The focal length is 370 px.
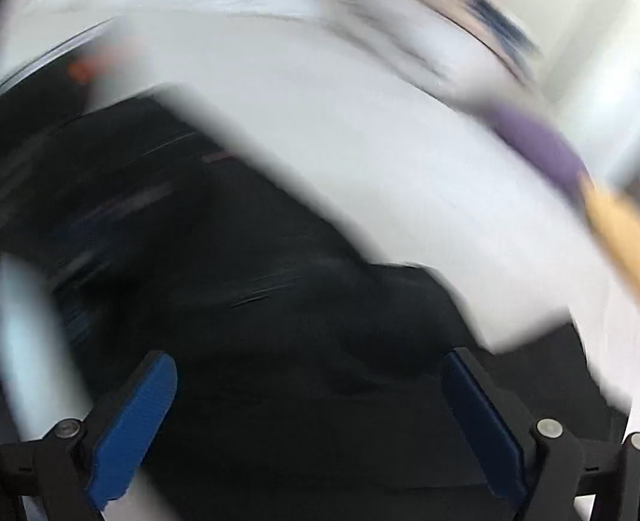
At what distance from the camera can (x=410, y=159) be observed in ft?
2.071

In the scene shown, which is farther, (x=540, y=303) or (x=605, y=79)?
(x=605, y=79)

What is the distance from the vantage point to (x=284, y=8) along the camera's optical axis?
1.080 m

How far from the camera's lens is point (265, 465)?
180 millimetres

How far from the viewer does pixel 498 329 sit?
417 mm

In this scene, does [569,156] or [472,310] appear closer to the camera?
[472,310]

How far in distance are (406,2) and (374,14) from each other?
128 mm

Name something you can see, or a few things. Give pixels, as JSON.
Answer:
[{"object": "pants", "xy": [247, 254]}]

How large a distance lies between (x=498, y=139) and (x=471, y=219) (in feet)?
2.006

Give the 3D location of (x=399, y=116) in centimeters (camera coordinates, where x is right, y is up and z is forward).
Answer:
(17.8, 31.8, 76.8)

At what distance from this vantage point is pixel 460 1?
2.746 feet

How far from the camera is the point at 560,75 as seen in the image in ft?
6.687

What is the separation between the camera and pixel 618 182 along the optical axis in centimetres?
212.7

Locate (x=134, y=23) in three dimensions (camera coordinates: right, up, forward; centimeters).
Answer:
(-42.8, 54.6, 65.3)

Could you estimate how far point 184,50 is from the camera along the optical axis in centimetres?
61.4

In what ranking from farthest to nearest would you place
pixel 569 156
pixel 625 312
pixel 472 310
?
1. pixel 569 156
2. pixel 625 312
3. pixel 472 310

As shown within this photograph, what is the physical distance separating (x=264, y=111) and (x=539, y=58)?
2612 mm

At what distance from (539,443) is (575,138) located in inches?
115.21
